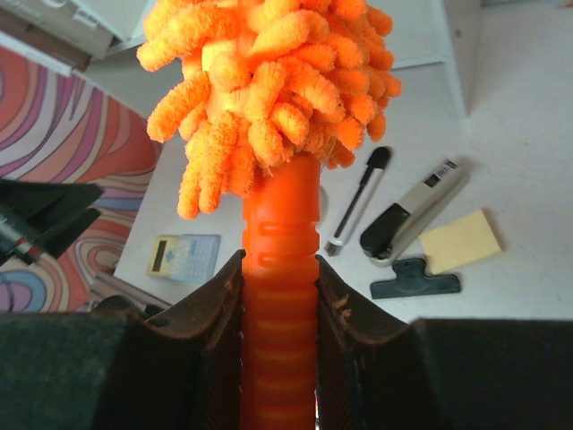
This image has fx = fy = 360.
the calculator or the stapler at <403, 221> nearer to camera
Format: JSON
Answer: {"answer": "stapler"}
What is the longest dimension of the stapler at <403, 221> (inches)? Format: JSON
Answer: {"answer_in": 5.6}
